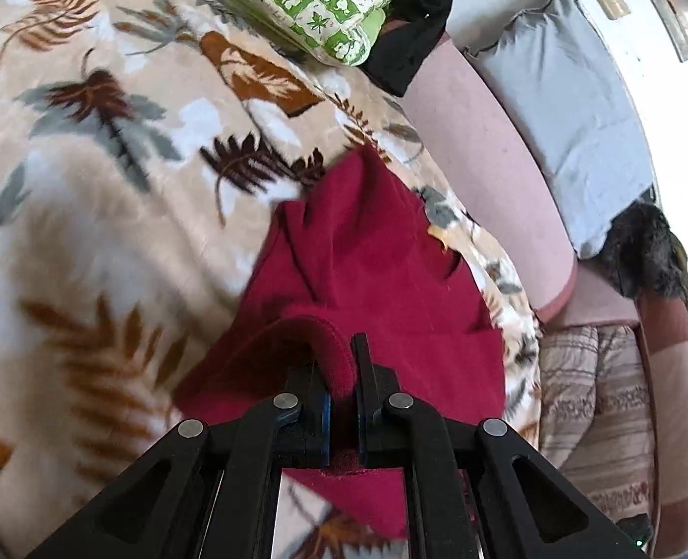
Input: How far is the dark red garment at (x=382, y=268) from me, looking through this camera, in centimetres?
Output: Close to 29.7 centimetres.
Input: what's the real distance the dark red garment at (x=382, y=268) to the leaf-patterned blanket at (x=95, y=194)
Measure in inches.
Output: My estimate is 9.9 inches.
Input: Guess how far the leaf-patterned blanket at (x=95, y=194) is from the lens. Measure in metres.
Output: The camera is 0.132 metres from the leaf-patterned blanket at (x=95, y=194).
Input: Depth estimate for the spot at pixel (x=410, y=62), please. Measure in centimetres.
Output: Depth: 39.6 centimetres.
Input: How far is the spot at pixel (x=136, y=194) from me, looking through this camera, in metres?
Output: About 0.152 metres.
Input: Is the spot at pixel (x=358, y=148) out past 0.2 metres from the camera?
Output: yes
